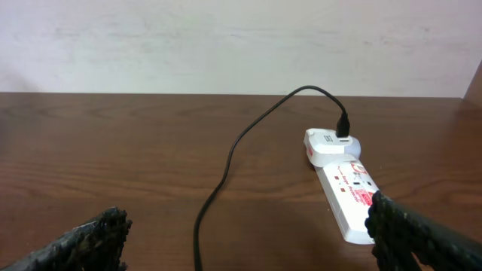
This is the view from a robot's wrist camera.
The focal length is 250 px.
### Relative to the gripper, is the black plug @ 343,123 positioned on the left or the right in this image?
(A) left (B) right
B

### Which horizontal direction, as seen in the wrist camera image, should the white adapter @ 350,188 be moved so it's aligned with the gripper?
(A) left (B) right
A

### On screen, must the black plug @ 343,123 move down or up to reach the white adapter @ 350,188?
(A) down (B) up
A

